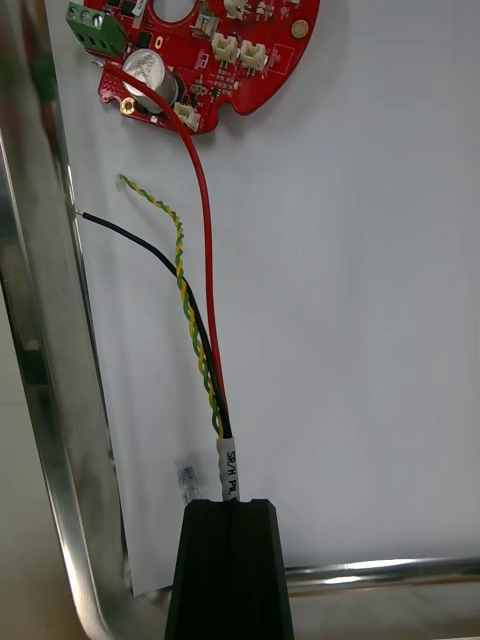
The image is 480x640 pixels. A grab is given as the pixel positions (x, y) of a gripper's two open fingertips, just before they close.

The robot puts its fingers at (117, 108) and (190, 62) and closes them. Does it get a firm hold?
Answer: Yes

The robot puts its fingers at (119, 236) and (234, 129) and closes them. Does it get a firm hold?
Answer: No

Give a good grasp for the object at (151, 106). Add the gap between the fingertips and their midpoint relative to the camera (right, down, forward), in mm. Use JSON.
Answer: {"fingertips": [[107, 134], [214, 51]], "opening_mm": 50, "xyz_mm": [-27, -84, 147]}

